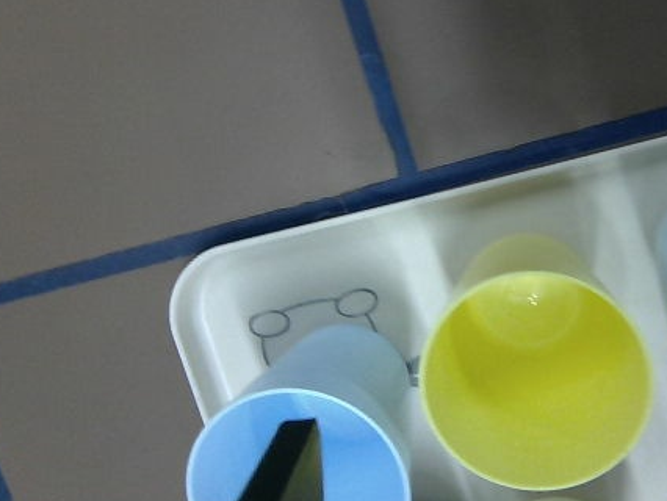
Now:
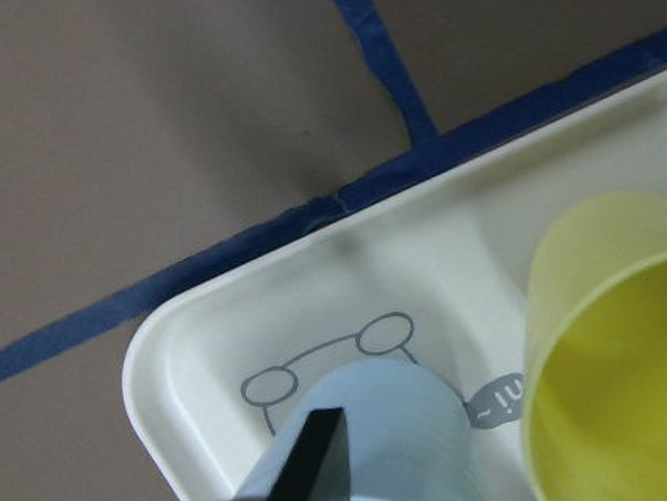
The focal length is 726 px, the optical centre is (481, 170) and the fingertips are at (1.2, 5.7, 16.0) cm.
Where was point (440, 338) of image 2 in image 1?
[394, 313]
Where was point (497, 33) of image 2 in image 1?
[466, 112]
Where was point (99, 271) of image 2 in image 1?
[169, 220]
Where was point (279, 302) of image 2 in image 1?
[287, 266]
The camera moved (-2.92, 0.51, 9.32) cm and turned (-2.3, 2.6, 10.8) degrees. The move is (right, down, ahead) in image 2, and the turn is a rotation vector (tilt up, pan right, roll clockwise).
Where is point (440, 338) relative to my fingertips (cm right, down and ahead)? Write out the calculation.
Same point in image 1: (394, 313)
Lens distortion: small
With the camera's turn undone = (394, 313) rotated by (2.3, -2.6, -10.8) degrees = (387, 301)
Disparity in x = 387 - 440 = -53 px
Pixels from centre = 387 - 481 = -94 px
Depth = (focal length * move right - pixels from centre * move ahead) / disparity = (726 * (-2.92) - (-94) * 9.32) / (-53) = (-2119.92 - (-876.08)) / (-53) = -1243.84 / (-53) = 23.5 cm
Right of the camera = (x - centre x) * depth / focal length = (440 - 481) * 23.5 / 726 = -1.3 cm
Down from the camera = (y - centre y) * depth / focal length = (338 - 170) * 23.5 / 726 = 5.4 cm
Offset = (right, down, depth) - fingertips = (-1.3, 5.4, 23.5) - (1.2, 5.7, 16.0) = (-2.5, -0.3, 7.5) cm
Would the fingertips close on that exact spot? no
